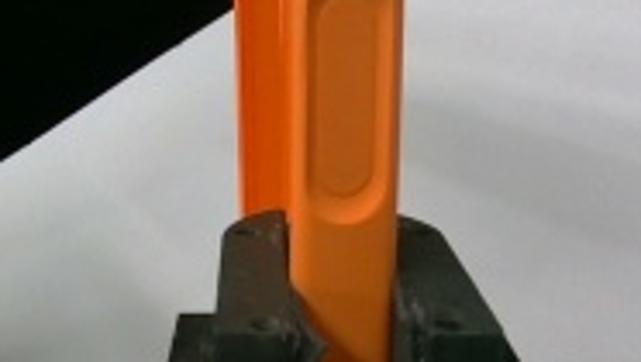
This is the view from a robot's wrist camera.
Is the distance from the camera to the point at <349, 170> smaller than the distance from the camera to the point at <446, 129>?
yes
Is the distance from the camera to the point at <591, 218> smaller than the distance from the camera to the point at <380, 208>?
no
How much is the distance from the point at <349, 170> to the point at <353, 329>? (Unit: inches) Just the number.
0.7
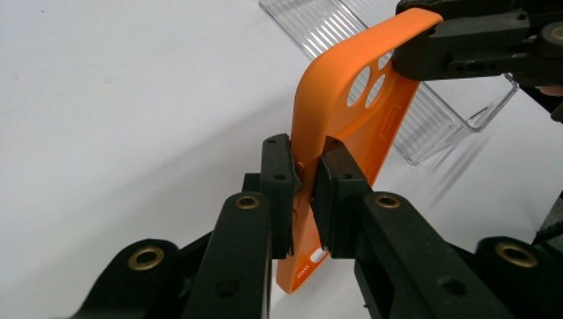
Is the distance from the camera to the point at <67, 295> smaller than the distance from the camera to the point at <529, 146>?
yes
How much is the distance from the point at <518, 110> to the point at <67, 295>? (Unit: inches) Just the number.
19.6
